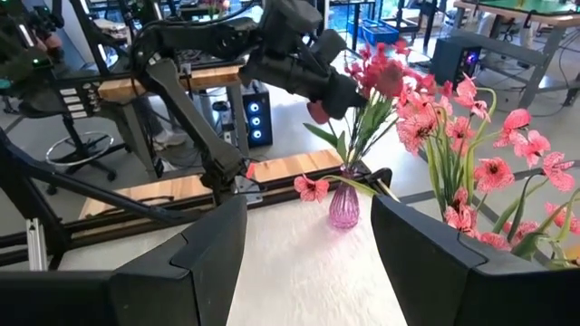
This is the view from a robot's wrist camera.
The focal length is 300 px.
Operator: What is the current distance between the fingertips and the loose blossom?
Robot: 197 millimeters
